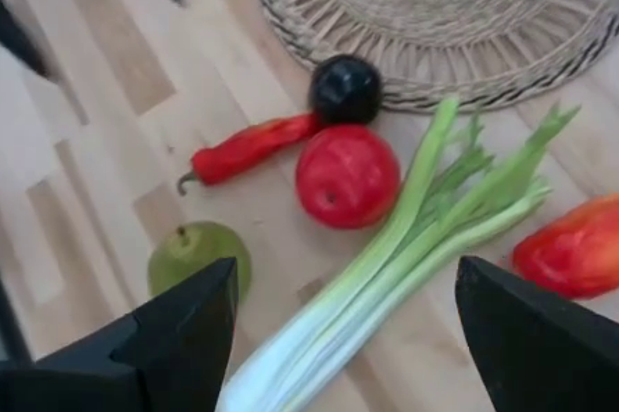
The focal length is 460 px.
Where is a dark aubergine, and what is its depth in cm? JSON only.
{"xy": [347, 81], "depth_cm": 36.0}
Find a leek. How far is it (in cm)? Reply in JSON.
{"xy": [446, 218], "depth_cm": 34.0}
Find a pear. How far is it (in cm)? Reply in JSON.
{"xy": [201, 243], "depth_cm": 31.2}
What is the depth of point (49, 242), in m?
0.42
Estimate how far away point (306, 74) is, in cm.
43.0
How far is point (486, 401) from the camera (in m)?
0.34
